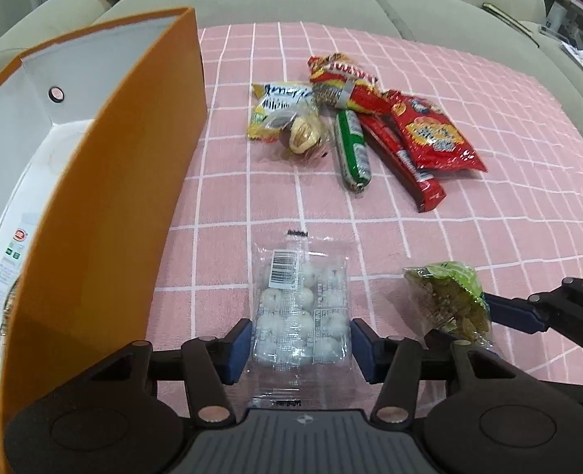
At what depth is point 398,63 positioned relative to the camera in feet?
1.18

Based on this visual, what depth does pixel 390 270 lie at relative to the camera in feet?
0.67

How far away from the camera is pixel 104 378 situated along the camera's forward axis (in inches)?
2.73

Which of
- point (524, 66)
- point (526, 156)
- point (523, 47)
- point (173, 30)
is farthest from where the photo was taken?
point (523, 47)

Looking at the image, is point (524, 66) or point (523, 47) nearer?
point (524, 66)

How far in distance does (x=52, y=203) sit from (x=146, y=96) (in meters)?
0.09

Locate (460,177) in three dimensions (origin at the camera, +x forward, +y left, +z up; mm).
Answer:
(256, -161, 59)

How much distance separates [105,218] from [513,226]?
0.32 metres

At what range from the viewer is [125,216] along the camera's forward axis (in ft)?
0.47

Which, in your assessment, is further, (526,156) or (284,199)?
(526,156)

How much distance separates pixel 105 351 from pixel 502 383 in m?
0.16

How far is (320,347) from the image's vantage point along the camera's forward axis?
0.13 m

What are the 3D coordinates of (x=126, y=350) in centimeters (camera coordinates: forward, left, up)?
(8.2, 5.3, -3.6)

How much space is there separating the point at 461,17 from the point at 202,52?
0.73 meters

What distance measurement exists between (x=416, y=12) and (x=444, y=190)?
0.59 metres

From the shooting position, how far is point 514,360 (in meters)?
0.17

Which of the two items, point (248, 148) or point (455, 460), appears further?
point (248, 148)

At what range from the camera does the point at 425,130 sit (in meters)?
0.25

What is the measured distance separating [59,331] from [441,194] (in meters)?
0.27

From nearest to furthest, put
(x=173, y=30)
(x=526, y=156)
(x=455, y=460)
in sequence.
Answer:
(x=455, y=460)
(x=173, y=30)
(x=526, y=156)

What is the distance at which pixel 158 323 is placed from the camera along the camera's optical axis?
17.8cm

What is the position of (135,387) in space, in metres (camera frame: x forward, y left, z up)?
(0.063, 0.040, -0.037)

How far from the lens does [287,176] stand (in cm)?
23.8
